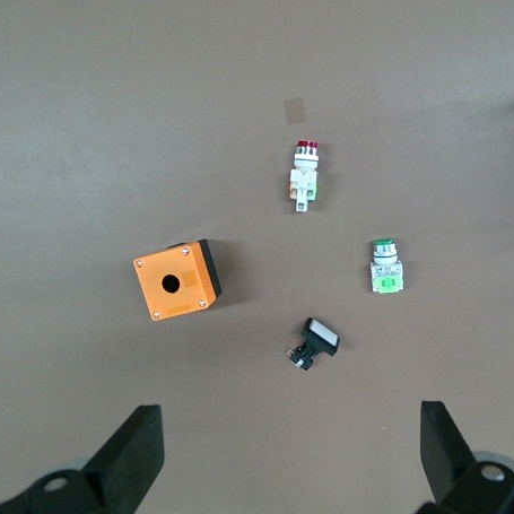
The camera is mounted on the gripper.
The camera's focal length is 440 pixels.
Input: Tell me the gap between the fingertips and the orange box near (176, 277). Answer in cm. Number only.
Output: 37.5
